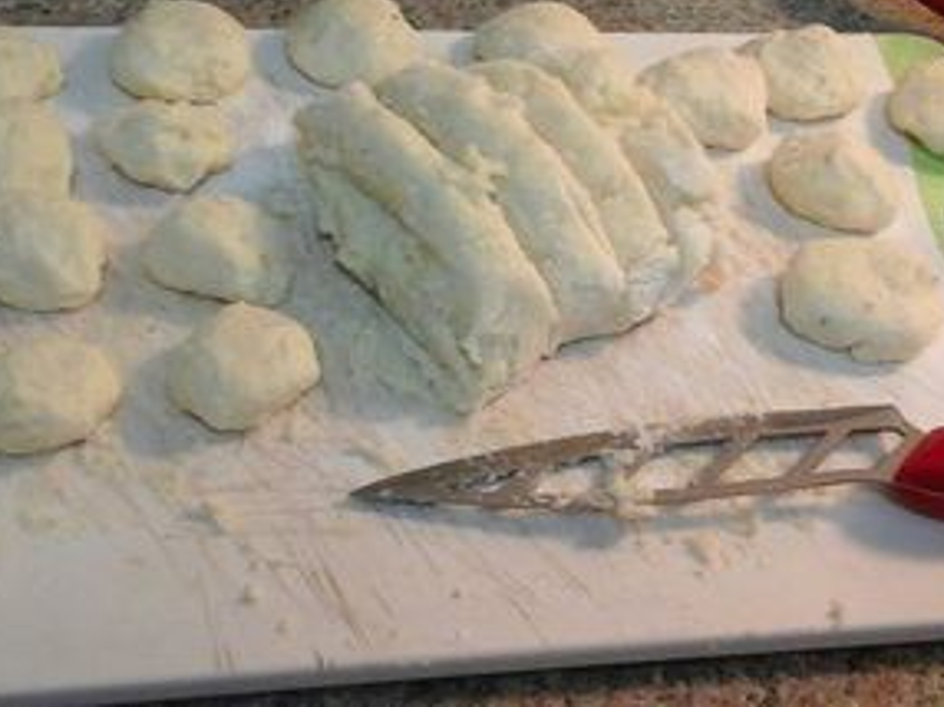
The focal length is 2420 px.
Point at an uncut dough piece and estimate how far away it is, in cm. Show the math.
Location: (427, 246)
Opposite edges: (318, 104), (523, 371)
Span in pixels = √((523 - 318)² + (371 - 104)²) = 337 px
True span ≈ 10.5 cm
Depth = focal length · true span / span in pixels = 2420 · 10.5 / 337 = 75.4 cm
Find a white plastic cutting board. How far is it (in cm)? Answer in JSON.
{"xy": [447, 586], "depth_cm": 70.3}
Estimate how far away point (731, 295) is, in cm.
79.3
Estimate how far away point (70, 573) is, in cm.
69.2
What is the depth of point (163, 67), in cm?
82.2
